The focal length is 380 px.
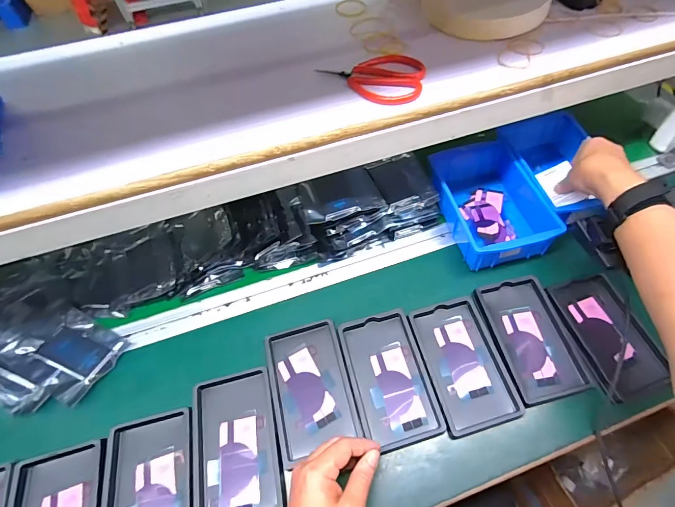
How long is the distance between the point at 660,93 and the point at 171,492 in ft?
3.181

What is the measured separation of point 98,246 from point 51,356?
171 millimetres

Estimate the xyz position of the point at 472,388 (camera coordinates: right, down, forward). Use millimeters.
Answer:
(167, 166, 449)

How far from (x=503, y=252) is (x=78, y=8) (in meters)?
2.646

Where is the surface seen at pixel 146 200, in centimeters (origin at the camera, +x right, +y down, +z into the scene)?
(-19.3, -5.5, 40.9)

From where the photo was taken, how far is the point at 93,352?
52.7cm

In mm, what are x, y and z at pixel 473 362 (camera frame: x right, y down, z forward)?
(175, 139, 468)

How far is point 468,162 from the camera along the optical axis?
615 millimetres

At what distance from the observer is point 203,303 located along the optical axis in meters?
0.567

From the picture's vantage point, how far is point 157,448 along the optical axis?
0.489 meters

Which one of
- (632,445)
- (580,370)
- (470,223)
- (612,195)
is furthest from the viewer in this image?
(632,445)

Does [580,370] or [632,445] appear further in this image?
[632,445]

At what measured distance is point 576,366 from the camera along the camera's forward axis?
44.8cm

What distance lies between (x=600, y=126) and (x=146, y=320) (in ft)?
2.982

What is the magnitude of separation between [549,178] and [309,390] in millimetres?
482

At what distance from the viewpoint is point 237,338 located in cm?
55.3

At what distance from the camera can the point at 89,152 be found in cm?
43.5

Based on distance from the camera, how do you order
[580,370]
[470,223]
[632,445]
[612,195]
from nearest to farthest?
1. [612,195]
2. [580,370]
3. [470,223]
4. [632,445]

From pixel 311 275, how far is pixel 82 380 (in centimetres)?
31.1

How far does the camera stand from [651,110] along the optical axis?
62.6 cm

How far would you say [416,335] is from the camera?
0.491 meters

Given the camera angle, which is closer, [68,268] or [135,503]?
[135,503]
